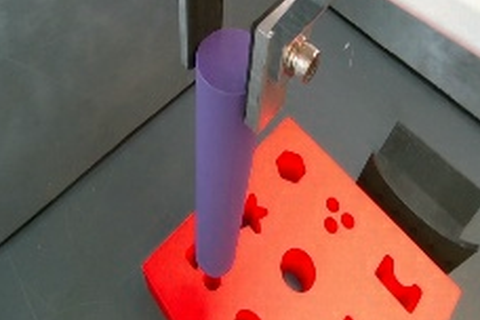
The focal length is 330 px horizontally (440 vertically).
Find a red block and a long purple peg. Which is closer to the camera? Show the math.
Red block: at (190, 300), depth: about 31.4 cm
Long purple peg: at (215, 169), depth: about 18.0 cm
Depths: 18.0 < 31.4
Closer to the camera: long purple peg
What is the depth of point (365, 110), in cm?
49.1
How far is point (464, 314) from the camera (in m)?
0.359
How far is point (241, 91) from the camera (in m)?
0.145
